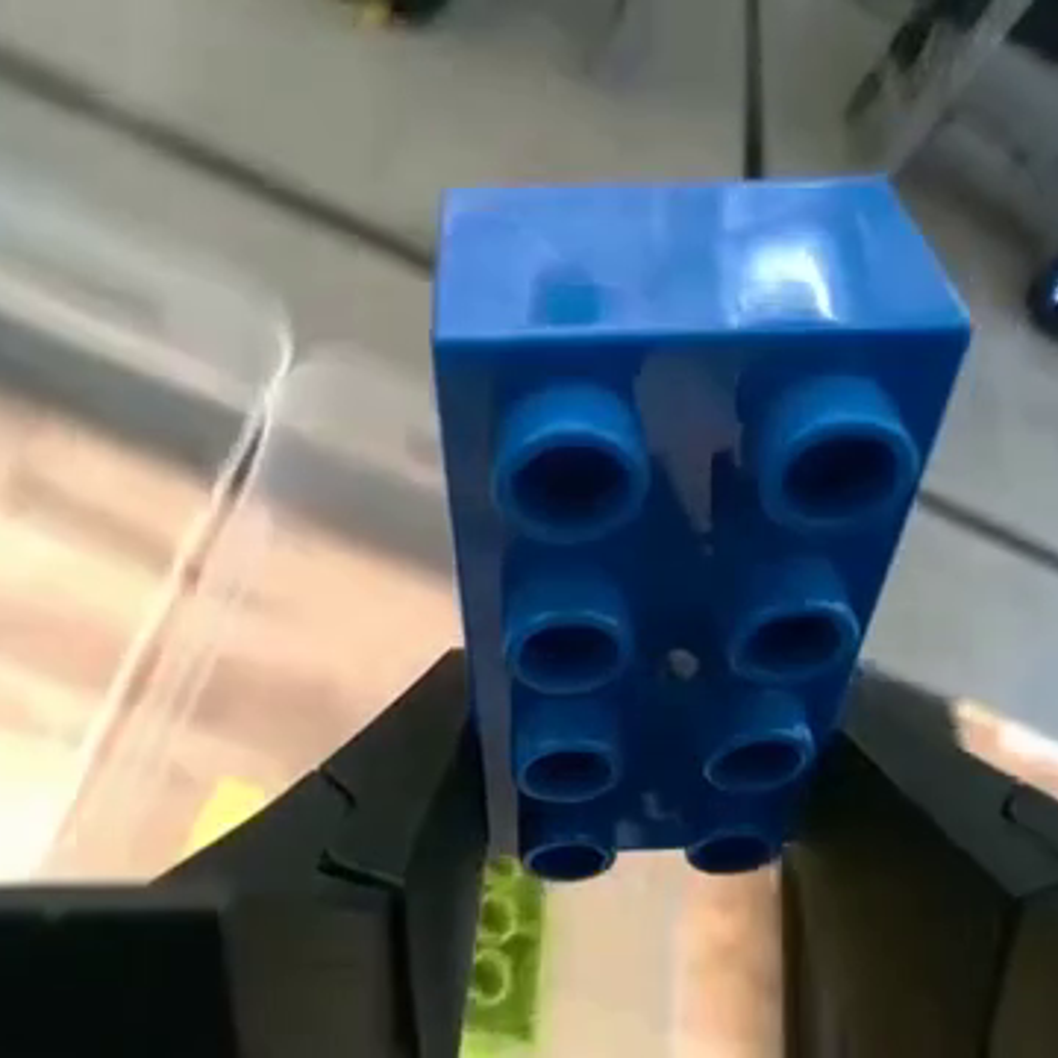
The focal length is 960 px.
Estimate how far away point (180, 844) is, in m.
0.266
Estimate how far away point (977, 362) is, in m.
2.773
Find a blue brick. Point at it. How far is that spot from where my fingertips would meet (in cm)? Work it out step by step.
Where the fingertips would meet: at (640, 695), depth ≈ 10.9 cm
Blue brick: at (680, 530), depth ≈ 7.0 cm
Forward = object depth - fingertip depth = 7.0 - 10.9 = -3.9 cm
Right of the fingertips ≈ -0.1 cm
Down from the fingertips ≈ -1.9 cm
Straight-line distance = √(forward² + right² + down²) = √((-3.9)² + (-0.1)² + (-1.9)²) = 4.3 cm
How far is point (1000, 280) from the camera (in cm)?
319.6
